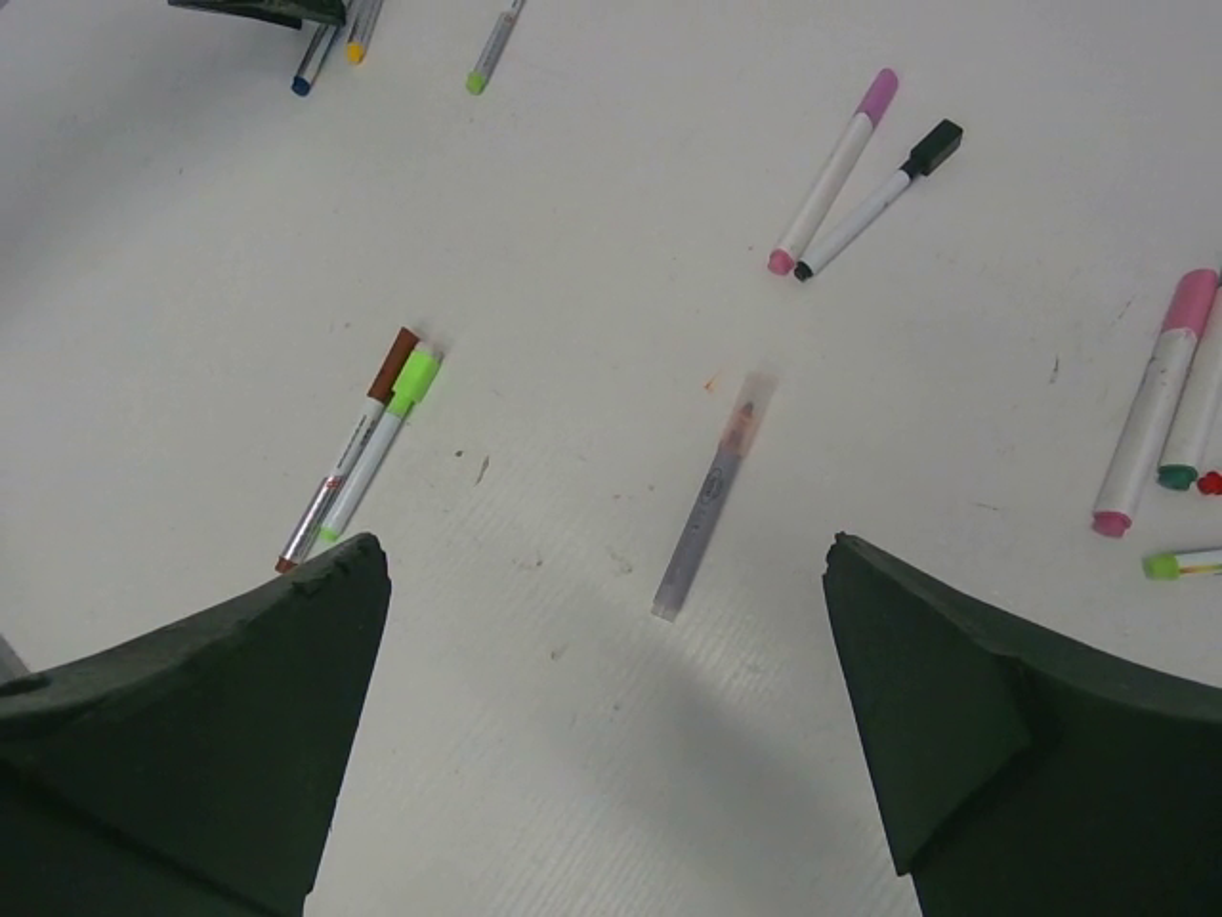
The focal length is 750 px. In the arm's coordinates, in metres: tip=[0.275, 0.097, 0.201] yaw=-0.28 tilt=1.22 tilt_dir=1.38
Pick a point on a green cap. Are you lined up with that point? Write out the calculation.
Green cap: pixel (422, 367)
Where the gripper would land if lowered vertically: (709, 639)
Gap right in the picture ≈ -0.141 m
Gap up in the picture ≈ 0.137 m
Picture right, in the arm's axes = (cos(yaw), sin(yaw)) = (cos(-0.28), sin(-0.28)) = (0.961, -0.276)
Picture up, in the arm's axes = (-sin(yaw), cos(yaw)) = (0.276, 0.961)
Move = gap right · picture right + gap up · picture up = -0.141 · (0.961, -0.276) + 0.137 · (0.276, 0.961) = (-0.098, 0.171) m
Target = tip + move = (0.275, 0.097) + (-0.098, 0.171) = (0.177, 0.268) m
Length of the move = √((-0.098)² + 0.171²) = 0.197 m
Lined up (within 0.02 m)? 0.197 ≥ 0.02, so no
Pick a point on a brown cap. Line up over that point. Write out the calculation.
Brown cap: pixel (384, 383)
Where the gripper would land if lowered vertically: (709, 639)
Gap right in the picture ≈ -0.164 m
Gap up in the picture ≈ 0.132 m
Picture right, in the arm's axes = (cos(yaw), sin(yaw)) = (cos(-0.28), sin(-0.28)) = (0.961, -0.276)
Picture up, in the arm's axes = (-sin(yaw), cos(yaw)) = (0.276, 0.961)
Move = gap right · picture right + gap up · picture up = -0.164 · (0.961, -0.276) + 0.132 · (0.276, 0.961) = (-0.121, 0.172) m
Target = tip + move = (0.275, 0.097) + (-0.121, 0.172) = (0.154, 0.269) m
Length of the move = √((-0.121)² + 0.172²) = 0.210 m
Lined up already (within 0.02 m)? 0.210 ≥ 0.02, so no
